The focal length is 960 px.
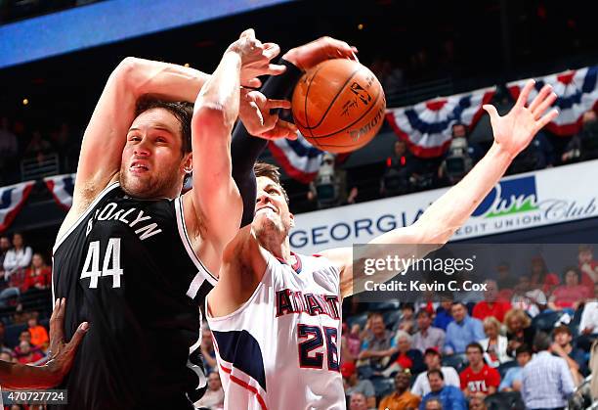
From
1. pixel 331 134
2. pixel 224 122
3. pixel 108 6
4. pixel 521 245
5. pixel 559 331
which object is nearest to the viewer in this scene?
pixel 224 122

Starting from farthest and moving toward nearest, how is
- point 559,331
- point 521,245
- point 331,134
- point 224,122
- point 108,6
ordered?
point 108,6
point 521,245
point 559,331
point 331,134
point 224,122

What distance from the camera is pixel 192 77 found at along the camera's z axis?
143 inches

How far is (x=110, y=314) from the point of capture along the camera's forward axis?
129 inches

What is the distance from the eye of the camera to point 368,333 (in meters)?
9.84

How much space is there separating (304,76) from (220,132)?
75 centimetres

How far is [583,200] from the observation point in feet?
36.0

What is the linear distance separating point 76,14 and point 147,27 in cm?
126

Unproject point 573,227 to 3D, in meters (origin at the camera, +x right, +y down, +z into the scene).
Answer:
(3.12, 0.26, 10.97)

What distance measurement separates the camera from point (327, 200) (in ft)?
40.7

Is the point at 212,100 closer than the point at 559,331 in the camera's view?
Yes

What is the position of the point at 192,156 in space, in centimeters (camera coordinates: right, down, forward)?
(-40, -18, 358)

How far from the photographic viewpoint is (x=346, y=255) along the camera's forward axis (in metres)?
5.03

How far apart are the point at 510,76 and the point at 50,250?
24.2 feet

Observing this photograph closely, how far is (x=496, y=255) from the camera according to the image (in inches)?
418

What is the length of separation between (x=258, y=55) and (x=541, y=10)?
1360 centimetres

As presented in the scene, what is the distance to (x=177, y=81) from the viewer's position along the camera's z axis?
3.63 metres

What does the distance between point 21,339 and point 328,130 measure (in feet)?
30.6

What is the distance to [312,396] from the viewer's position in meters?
4.32

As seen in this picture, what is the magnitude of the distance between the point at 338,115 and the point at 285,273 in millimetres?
1000

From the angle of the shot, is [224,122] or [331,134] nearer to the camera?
[224,122]

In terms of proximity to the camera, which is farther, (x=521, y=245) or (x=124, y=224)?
(x=521, y=245)

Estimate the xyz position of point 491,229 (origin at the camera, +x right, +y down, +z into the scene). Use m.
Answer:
(2.30, 0.29, 11.48)
